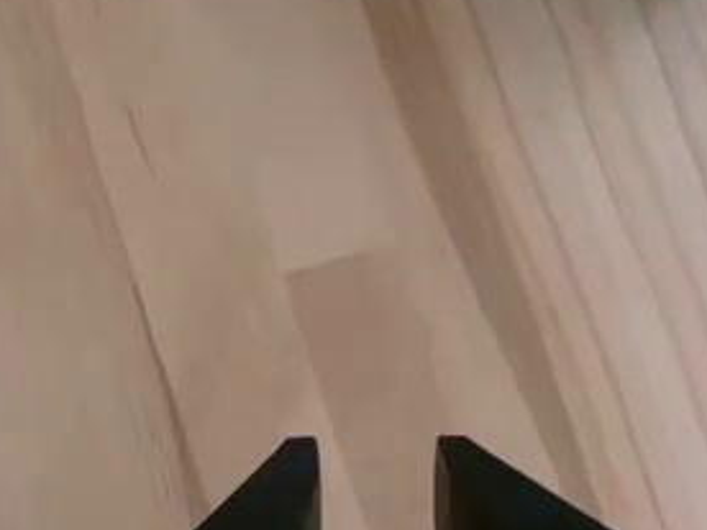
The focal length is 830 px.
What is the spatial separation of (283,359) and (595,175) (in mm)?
167

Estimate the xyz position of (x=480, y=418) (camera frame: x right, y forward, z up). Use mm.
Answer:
(44, 290, -54)

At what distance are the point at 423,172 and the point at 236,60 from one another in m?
0.08

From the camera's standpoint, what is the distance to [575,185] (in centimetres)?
34.6

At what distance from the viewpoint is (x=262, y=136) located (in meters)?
0.28

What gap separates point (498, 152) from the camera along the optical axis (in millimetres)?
331

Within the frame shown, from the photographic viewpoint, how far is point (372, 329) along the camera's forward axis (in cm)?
28.0

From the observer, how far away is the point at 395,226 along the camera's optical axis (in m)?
0.30

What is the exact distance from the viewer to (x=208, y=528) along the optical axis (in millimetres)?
76

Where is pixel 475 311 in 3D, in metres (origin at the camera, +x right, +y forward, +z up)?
(0.043, 0.303, -0.017)

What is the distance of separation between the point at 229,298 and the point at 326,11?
0.12 m

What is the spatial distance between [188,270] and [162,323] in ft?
0.06

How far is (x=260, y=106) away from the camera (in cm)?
28.4

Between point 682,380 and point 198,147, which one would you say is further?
point 682,380

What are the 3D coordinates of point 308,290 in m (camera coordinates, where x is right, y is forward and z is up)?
(-0.015, 0.272, -0.009)

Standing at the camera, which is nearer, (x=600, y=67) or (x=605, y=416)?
(x=605, y=416)

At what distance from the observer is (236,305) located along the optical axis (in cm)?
25.8

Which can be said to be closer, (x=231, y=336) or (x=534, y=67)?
(x=231, y=336)

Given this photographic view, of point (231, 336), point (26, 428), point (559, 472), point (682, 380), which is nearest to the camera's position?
point (26, 428)

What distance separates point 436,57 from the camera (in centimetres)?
32.9

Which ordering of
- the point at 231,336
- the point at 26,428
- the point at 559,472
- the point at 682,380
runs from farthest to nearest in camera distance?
the point at 682,380, the point at 559,472, the point at 231,336, the point at 26,428

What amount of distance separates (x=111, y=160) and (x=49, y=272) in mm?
41

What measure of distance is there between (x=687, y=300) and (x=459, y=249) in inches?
4.59
